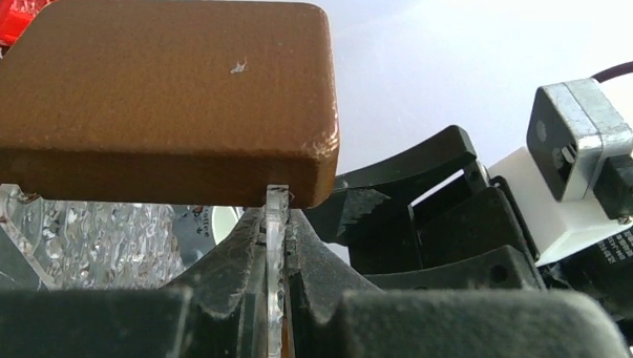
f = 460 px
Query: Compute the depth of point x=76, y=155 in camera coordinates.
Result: Estimated at 9.5 cm.
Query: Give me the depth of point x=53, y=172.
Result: 9.9 cm, roughly.
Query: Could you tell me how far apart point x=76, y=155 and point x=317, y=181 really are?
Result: It's about 5.4 cm.
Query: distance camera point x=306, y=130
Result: Maybe 10.0 cm.
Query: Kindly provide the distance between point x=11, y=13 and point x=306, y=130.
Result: My estimate is 33.1 cm.
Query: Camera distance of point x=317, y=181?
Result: Point x=317, y=181 sits about 10.4 cm away.
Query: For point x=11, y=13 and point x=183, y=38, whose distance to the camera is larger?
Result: That's point x=11, y=13.
